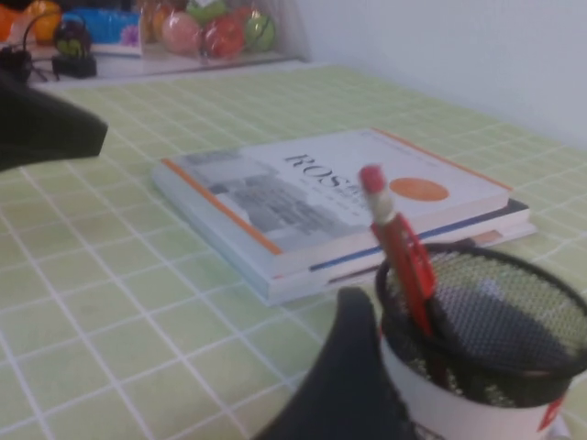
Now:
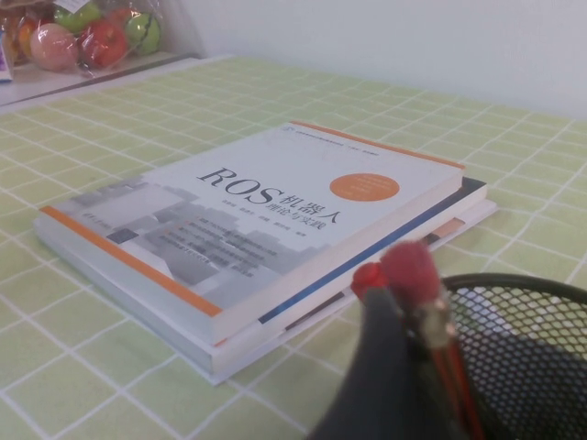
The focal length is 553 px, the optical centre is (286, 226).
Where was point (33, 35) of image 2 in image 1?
[166, 20]
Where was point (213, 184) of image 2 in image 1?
[294, 165]
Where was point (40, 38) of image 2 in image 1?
[171, 24]
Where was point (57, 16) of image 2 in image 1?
[189, 7]
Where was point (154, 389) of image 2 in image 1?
[223, 299]
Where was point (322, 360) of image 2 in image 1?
hidden
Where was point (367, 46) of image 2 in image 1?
[458, 73]
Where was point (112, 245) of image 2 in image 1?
[210, 194]
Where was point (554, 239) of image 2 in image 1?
[577, 264]
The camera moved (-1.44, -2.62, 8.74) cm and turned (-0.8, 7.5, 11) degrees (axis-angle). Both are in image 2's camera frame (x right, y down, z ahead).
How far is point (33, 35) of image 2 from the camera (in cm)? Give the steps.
Same point in image 1: (166, 20)
Lens distortion: small
Without the rotation = (166, 20) rotated by (0.8, -7.5, -11) degrees = (47, 37)
Parallax in x = 47 - 33 = 14 px
Pixels from centre = 47 - 286 = -239 px
Depth = (focal length × move right - pixels from centre × move ahead) / parallax = (553 × (-1.44) - (-239) × 8.74) / 14 = (-796.32 - (-2088.86)) / 14 = 1292.54 / 14 = 92.3 cm
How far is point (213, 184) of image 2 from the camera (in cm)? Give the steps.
Same point in image 1: (294, 165)
Lens distortion: small
Without the rotation = (294, 165) rotated by (0.8, -7.5, -11) degrees = (209, 163)
Parallax in y = 163 - 184 = -21 px
Pixels from centre = 163 - 226 = -63 px
Depth = (focal length × move down - pixels from centre × move ahead) / parallax = (553 × (-2.62) - (-63) × 8.74) / (-21) = (-1448.86 - (-550.62)) / (-21) = -898.24 / (-21) = 42.8 cm
